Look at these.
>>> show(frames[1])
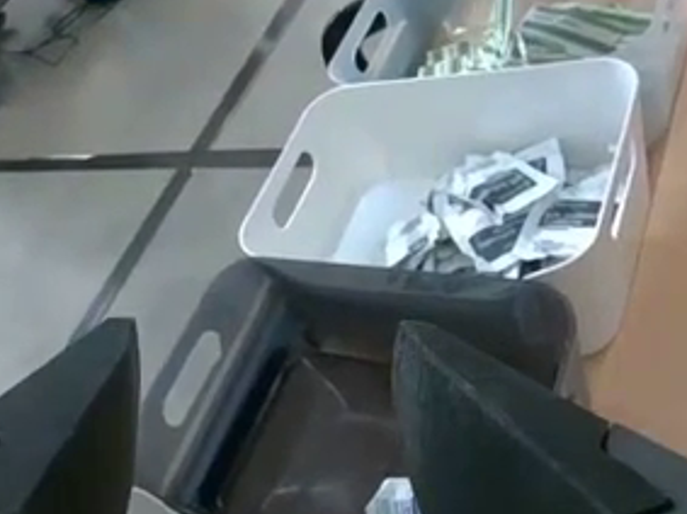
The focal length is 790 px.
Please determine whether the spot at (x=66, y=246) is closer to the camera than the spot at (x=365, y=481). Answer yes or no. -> no
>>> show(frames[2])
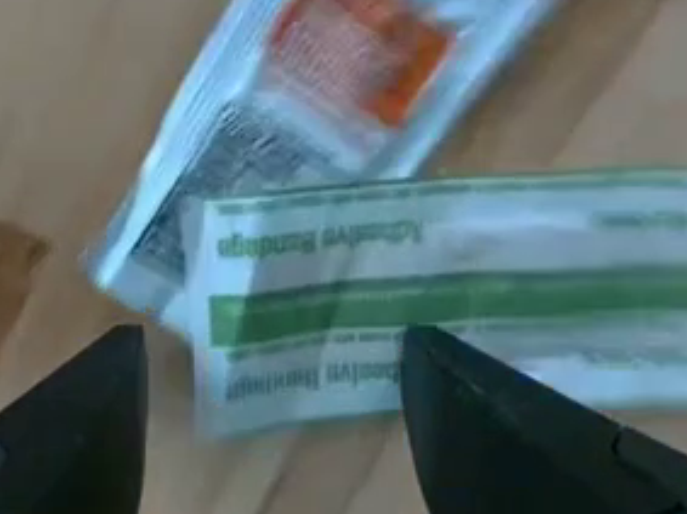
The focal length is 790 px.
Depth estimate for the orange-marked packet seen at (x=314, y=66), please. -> 0.112 meters
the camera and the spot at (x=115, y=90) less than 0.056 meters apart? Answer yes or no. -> no
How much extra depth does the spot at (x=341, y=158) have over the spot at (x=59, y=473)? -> 0.054 meters
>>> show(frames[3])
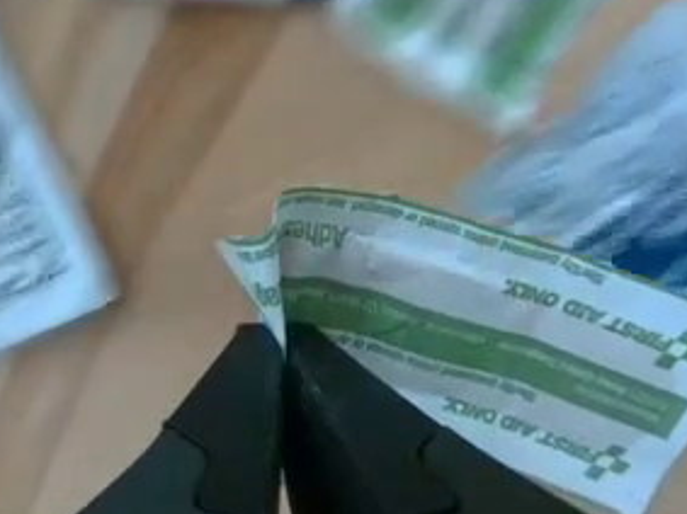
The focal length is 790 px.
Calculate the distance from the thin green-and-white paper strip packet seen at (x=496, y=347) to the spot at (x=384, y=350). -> 0.016 meters
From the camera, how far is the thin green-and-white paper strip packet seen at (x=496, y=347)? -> 0.118 meters
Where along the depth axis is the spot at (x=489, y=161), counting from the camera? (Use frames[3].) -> 0.133 meters
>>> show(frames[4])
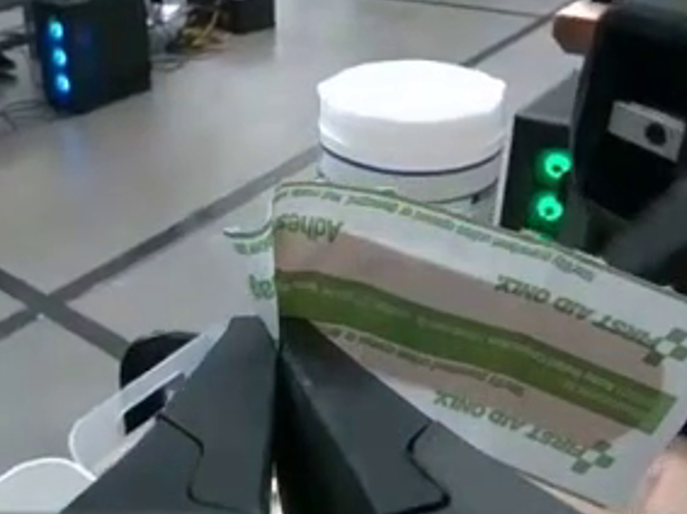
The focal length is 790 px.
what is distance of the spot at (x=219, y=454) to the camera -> 0.068 meters
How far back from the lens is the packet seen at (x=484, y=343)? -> 0.116 meters
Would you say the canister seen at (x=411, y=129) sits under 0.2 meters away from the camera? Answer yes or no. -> no
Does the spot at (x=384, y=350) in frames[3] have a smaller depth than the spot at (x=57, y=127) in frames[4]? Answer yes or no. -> yes
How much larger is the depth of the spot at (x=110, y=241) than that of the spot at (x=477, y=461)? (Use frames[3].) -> 0.049 meters
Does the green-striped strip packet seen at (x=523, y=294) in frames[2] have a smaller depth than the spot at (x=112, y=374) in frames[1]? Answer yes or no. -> no
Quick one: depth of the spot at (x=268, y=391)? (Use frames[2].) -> 0.122 meters
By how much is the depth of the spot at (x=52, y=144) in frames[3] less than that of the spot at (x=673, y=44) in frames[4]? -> 0.090 meters
